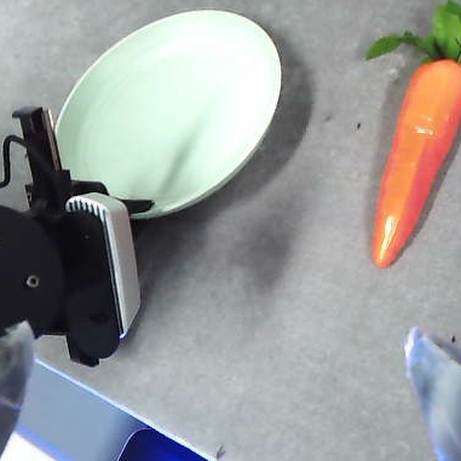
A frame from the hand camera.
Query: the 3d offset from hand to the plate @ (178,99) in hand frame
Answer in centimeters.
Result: 3.9 cm to the left, then 1.4 cm up, then 36.5 cm forward.
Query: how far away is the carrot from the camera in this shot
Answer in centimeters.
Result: 34.9 cm.
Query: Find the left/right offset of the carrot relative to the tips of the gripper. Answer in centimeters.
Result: 12.6 cm to the right.
